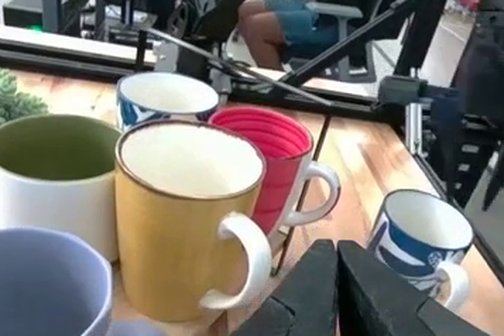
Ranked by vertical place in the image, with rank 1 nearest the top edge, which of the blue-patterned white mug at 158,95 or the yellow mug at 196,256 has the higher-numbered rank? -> the yellow mug
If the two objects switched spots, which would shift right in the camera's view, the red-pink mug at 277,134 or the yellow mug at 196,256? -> the yellow mug
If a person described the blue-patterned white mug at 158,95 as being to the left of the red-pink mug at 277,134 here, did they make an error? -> no
